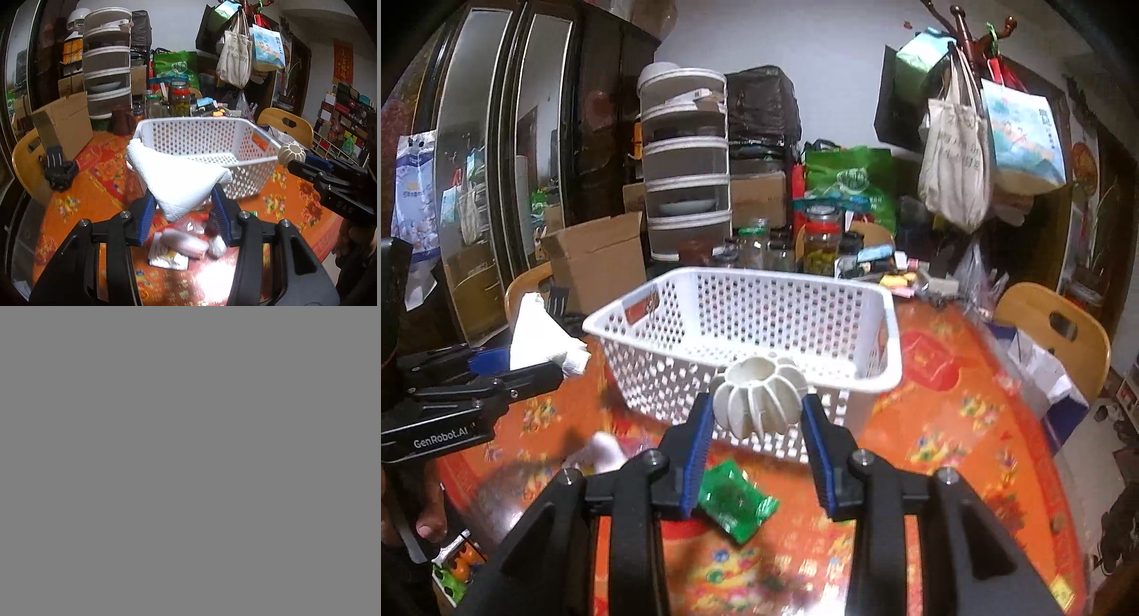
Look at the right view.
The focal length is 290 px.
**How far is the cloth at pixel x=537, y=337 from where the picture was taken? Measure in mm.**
162 mm

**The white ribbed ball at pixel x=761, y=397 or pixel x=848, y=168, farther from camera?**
Pixel x=848, y=168

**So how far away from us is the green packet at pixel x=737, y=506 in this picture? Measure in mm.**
196 mm

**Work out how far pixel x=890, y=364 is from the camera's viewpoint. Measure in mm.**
197 mm

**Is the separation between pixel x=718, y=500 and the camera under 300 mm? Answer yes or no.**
Yes

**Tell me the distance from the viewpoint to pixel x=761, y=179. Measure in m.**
1.011 m

